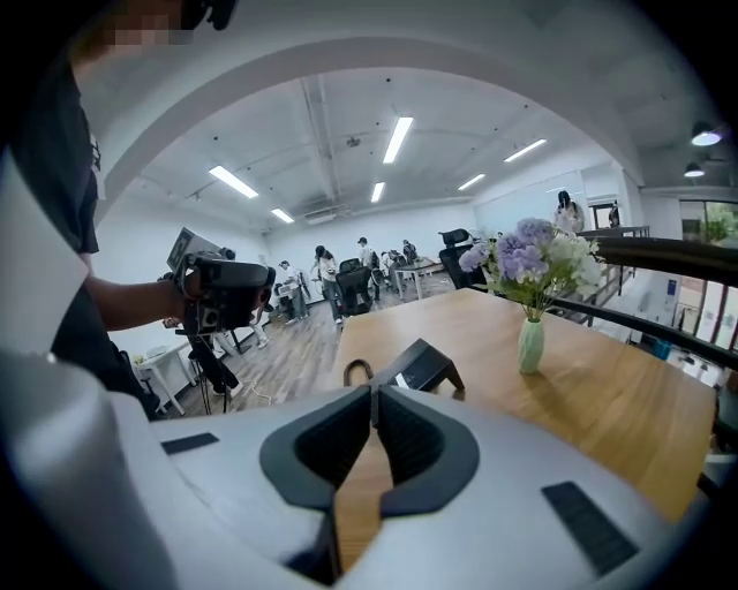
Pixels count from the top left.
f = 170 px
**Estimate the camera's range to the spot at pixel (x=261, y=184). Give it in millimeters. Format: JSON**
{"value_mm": 3050}

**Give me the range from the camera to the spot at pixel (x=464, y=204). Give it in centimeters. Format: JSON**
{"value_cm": 528.1}

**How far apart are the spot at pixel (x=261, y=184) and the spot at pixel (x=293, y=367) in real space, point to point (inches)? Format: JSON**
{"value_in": 150.3}

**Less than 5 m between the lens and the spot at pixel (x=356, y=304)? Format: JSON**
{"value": true}

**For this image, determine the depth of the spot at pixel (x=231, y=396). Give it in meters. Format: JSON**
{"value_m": 1.622}

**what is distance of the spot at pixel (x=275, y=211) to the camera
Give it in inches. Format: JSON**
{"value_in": 141.4}

